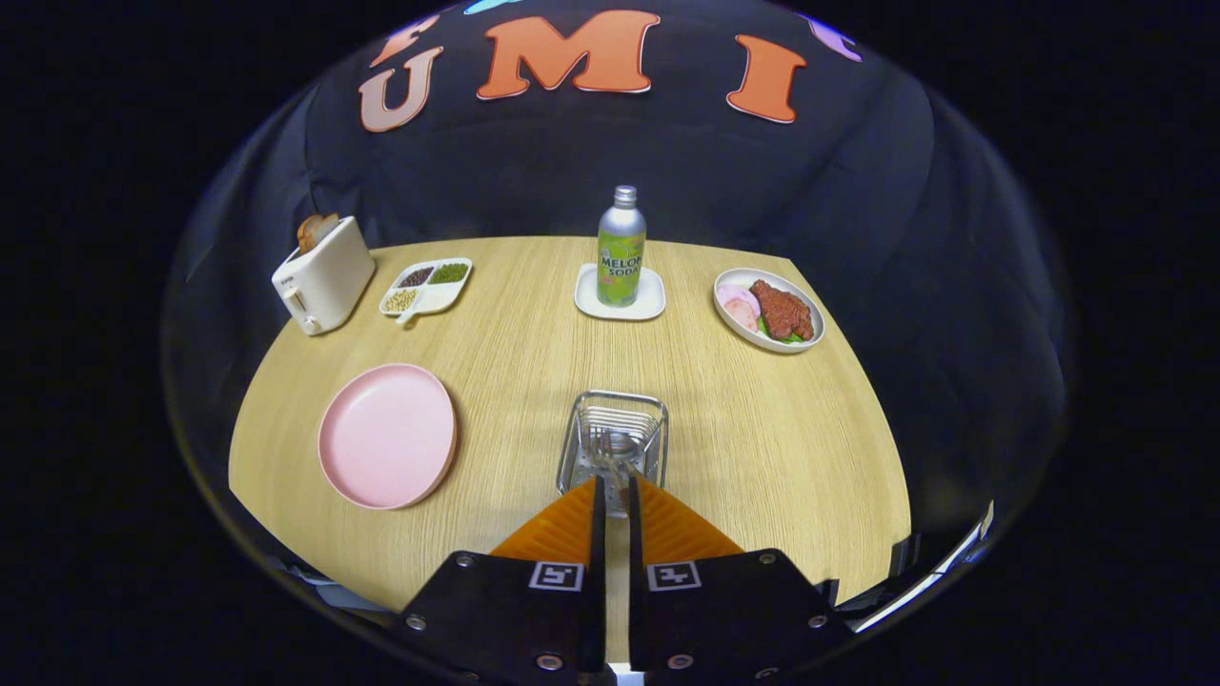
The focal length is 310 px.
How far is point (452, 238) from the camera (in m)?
0.697
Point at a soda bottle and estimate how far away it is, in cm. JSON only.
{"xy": [621, 246], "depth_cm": 35.5}
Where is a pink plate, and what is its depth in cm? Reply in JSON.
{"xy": [388, 436], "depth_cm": 27.7}
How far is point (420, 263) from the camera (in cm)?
50.3
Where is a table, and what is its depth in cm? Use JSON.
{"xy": [763, 448], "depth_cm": 30.7}
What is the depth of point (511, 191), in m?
0.583
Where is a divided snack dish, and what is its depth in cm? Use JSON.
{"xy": [427, 285], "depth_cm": 45.5}
